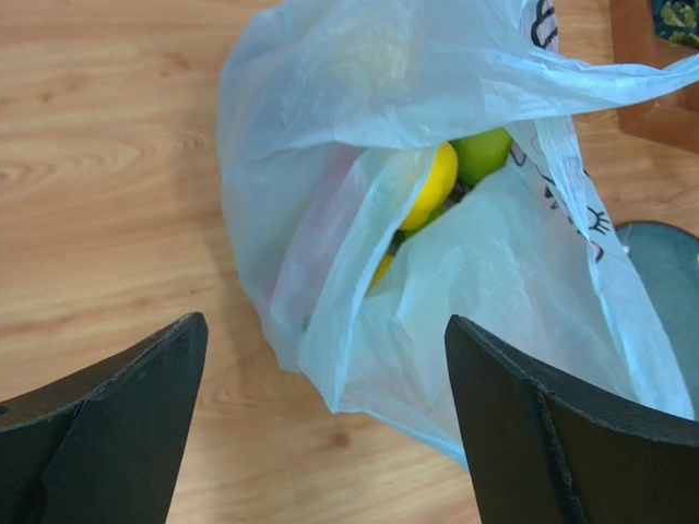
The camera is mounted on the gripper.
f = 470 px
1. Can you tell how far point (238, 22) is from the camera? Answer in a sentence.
Point (238, 22) sits 0.442 m from the camera.
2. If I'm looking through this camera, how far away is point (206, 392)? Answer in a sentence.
Relative to the camera, point (206, 392) sits at a depth of 0.337 m.
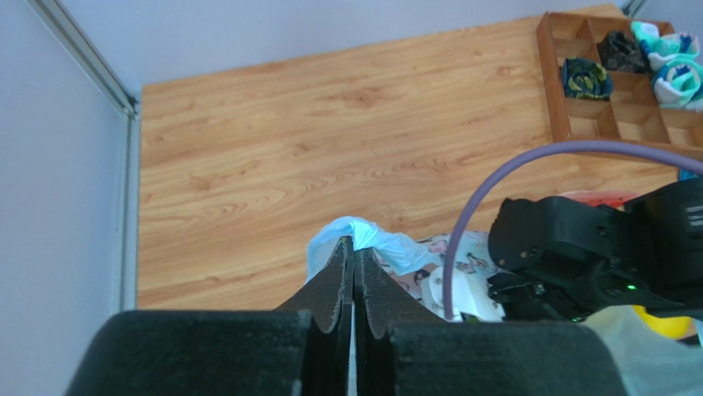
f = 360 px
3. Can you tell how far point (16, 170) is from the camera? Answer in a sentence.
Point (16, 170) sits 0.431 m from the camera.
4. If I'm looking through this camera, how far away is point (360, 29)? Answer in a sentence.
Relative to the camera, point (360, 29) sits at a depth of 0.744 m.
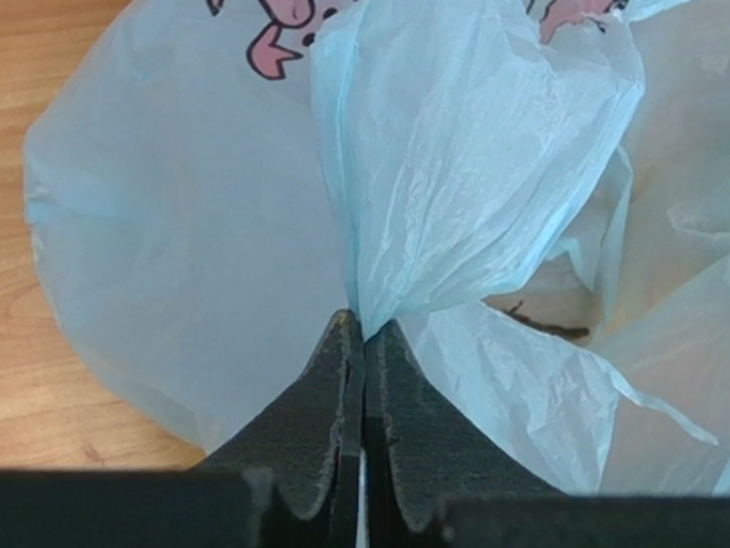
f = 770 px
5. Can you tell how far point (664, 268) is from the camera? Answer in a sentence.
Point (664, 268) sits 0.401 m from the camera.
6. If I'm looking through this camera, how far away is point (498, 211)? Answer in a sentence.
Relative to the camera, point (498, 211) sits at a depth of 0.149 m.
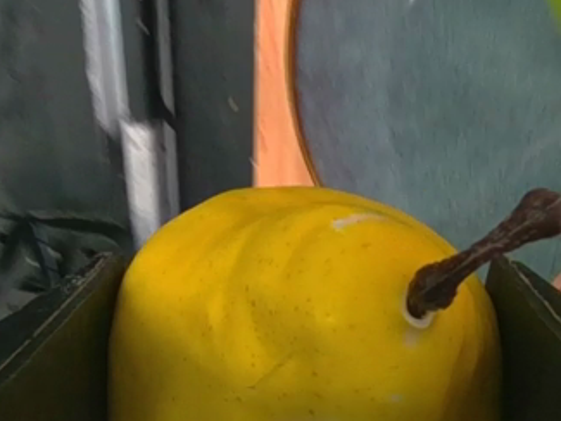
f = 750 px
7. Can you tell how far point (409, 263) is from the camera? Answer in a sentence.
Point (409, 263) sits 0.114 m from the camera.
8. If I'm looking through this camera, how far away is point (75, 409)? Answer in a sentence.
Relative to the camera, point (75, 409) sits at a depth of 0.117 m.
